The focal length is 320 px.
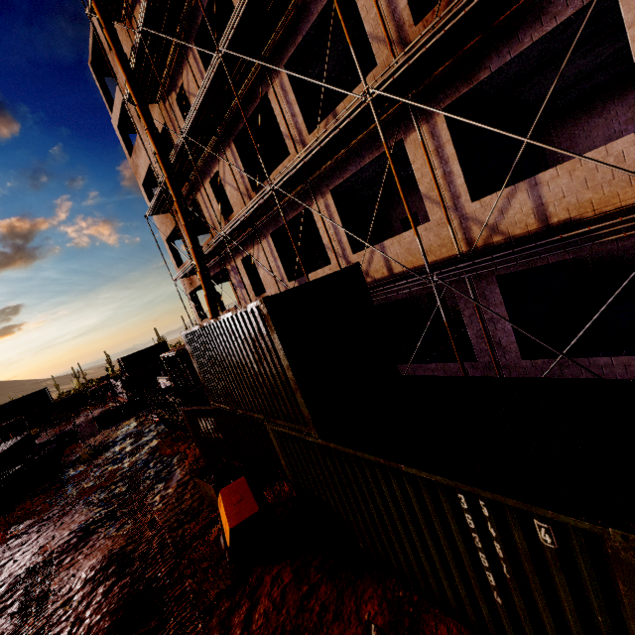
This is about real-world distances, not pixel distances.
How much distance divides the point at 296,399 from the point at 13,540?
50.6ft

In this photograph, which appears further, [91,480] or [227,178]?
[91,480]

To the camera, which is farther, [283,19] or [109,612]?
[283,19]

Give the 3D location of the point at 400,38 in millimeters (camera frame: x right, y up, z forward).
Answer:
(1894, 6385, 7258)

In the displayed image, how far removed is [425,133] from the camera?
24.9 ft

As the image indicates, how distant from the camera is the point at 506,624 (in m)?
3.63

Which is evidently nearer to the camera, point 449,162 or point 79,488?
point 449,162

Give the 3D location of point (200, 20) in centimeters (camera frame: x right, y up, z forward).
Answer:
(-435, 1109, 1185)

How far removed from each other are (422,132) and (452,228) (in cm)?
242

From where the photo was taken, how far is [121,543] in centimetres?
916

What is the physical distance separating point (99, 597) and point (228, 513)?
401 cm

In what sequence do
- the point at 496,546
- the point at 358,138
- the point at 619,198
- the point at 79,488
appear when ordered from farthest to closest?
the point at 79,488 > the point at 358,138 > the point at 619,198 > the point at 496,546

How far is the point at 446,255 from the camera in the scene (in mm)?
8250

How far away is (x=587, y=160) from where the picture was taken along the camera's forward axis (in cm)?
447

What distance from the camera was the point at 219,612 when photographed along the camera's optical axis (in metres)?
6.11

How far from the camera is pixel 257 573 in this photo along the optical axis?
21.5 ft

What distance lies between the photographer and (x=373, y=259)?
9.98 meters

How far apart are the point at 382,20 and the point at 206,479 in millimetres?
13061

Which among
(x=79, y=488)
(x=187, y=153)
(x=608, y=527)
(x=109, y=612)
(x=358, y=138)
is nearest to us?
(x=608, y=527)

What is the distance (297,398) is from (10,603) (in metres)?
10.8

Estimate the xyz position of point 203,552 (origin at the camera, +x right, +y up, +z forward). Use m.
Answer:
(-2.72, -5.62, 7.60)

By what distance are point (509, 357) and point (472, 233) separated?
325cm

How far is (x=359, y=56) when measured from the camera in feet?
38.1
